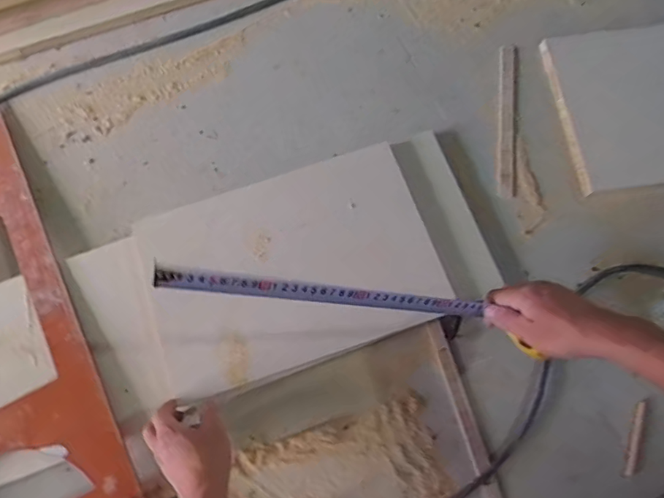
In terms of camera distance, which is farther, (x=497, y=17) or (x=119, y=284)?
(x=497, y=17)

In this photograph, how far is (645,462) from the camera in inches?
24.21

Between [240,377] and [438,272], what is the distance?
0.285 meters

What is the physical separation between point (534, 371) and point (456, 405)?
0.110 meters

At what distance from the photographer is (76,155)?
70.5 cm

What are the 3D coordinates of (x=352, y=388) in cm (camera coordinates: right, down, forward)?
(2.5, 17.8, 62.2)

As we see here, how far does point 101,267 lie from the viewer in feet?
2.076

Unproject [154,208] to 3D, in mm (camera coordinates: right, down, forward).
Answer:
(-260, -59, 690)

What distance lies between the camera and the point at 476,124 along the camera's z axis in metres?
0.722

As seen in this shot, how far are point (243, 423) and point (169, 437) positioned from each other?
12.0cm

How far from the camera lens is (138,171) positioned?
27.64 inches

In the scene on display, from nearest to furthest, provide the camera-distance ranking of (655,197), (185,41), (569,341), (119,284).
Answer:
1. (569,341)
2. (119,284)
3. (655,197)
4. (185,41)

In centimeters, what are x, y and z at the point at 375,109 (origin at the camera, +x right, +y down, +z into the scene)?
(6.4, -21.3, 74.5)

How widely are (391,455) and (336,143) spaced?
438mm

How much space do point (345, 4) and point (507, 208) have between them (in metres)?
0.423

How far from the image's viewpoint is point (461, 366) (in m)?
0.641

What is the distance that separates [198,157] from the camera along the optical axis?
71.2 centimetres

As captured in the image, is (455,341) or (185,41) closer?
(455,341)

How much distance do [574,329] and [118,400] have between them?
0.517 metres

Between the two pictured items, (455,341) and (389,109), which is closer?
(455,341)

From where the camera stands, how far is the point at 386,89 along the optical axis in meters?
0.745

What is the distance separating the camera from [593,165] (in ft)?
4.340

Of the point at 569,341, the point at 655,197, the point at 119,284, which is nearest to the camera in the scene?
the point at 569,341
